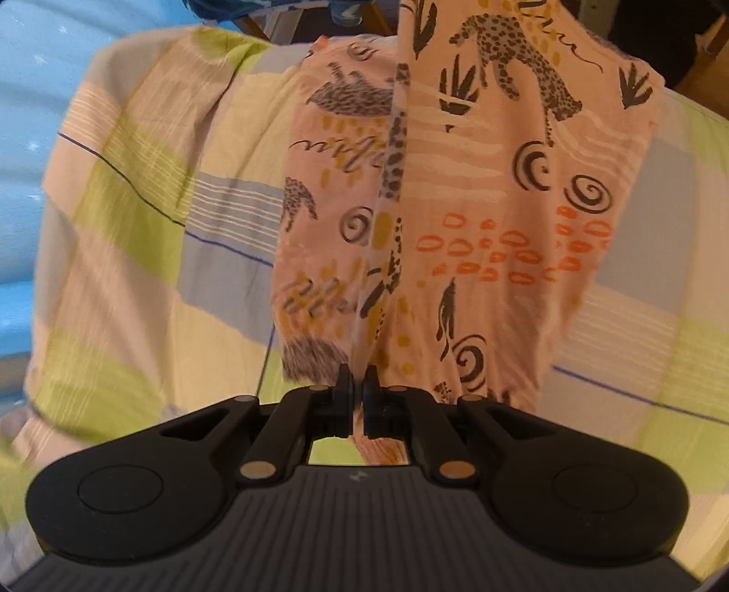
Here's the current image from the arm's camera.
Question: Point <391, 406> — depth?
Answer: Roughly 0.098 m from the viewpoint.

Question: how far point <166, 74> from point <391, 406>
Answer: About 0.424 m apart.

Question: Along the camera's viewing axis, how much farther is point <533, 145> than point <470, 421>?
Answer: Roughly 0.103 m.

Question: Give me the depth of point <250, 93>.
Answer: Estimated at 0.318 m.

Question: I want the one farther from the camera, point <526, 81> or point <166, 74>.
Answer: Point <166, 74> is farther.

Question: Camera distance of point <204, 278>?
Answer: Looks like 0.328 m.

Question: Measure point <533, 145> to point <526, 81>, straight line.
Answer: My estimate is 0.046 m.

